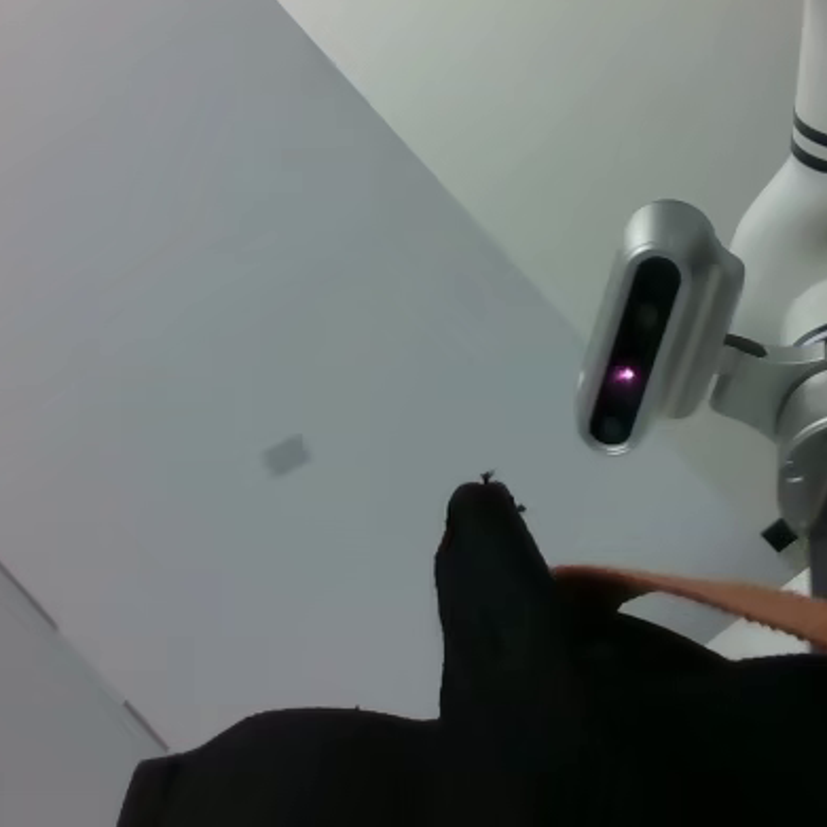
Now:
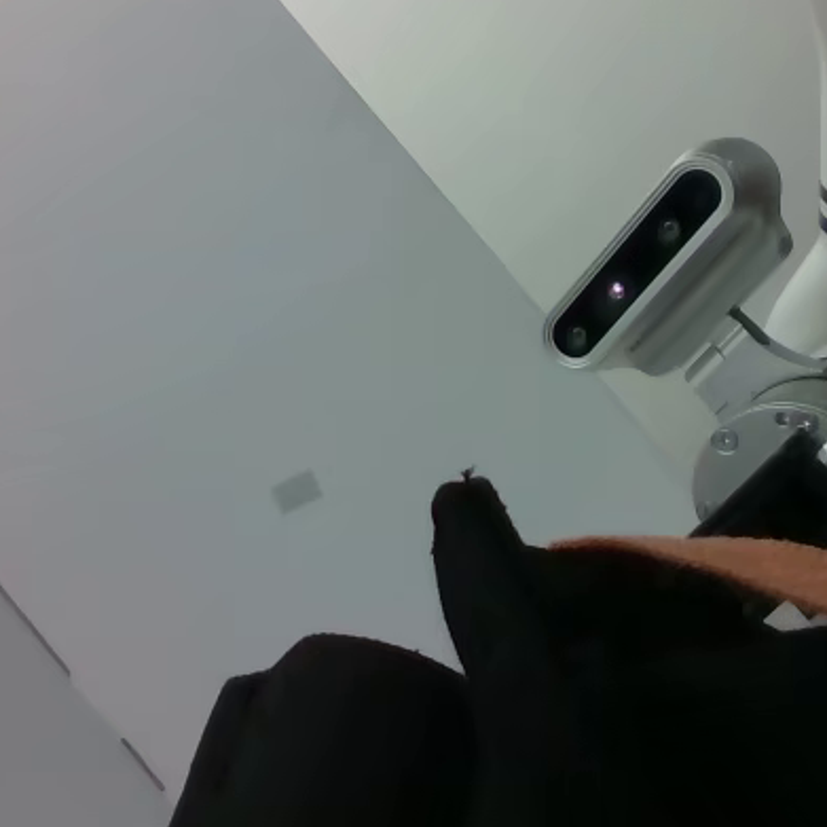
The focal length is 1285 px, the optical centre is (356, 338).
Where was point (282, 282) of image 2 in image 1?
[263, 250]
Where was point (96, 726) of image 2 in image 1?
[95, 690]
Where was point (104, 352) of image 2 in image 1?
[89, 324]
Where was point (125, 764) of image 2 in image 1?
[126, 726]
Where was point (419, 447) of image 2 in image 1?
[404, 409]
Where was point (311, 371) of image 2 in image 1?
[295, 337]
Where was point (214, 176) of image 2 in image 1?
[192, 147]
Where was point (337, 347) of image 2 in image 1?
[320, 314]
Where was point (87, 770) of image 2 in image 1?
[89, 733]
